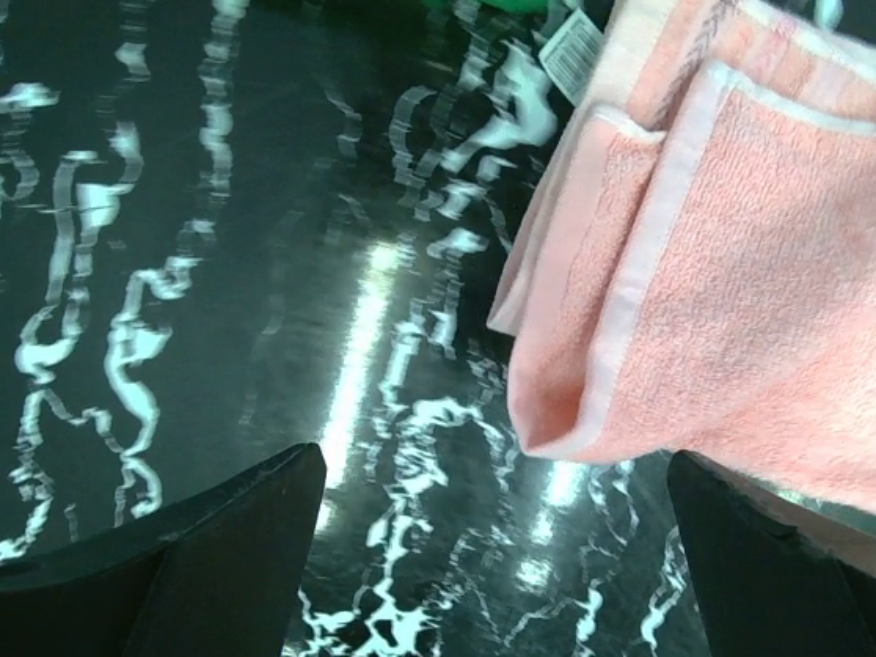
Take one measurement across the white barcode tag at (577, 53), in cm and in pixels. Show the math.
Real span ≈ 2.7 cm
Endpoints: (554, 81), (599, 30)
Span in the image = √((599 − 554)² + (81 − 30)²) = 68 px
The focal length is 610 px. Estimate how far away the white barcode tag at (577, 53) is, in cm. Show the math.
Distance = focal length × real span / span in the image = 610 × 2.7 / 68 = 24.2 cm
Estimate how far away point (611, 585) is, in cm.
30.7
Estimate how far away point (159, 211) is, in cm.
26.4
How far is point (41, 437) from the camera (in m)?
0.286
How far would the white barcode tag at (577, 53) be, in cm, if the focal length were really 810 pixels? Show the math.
Distance = focal length × real span / span in the image = 810 × 2.7 / 68 = 32.2 cm
